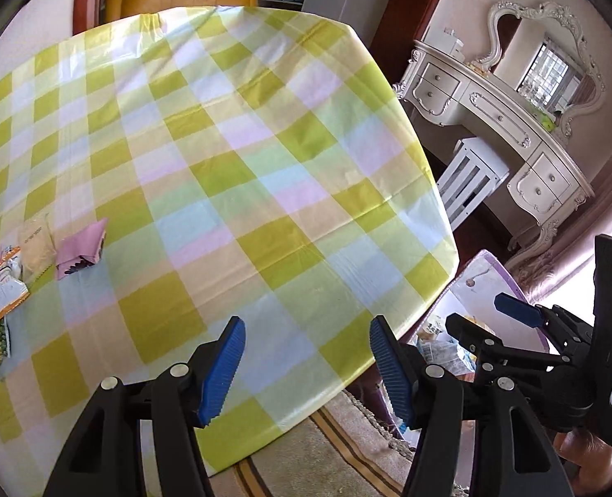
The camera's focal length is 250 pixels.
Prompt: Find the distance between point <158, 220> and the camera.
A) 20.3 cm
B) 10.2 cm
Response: A)

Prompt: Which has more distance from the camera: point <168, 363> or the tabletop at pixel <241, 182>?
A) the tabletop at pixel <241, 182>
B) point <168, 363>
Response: A)

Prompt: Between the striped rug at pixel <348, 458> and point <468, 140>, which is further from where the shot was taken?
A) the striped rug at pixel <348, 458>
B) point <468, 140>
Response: B)

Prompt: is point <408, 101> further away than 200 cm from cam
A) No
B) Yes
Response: A)

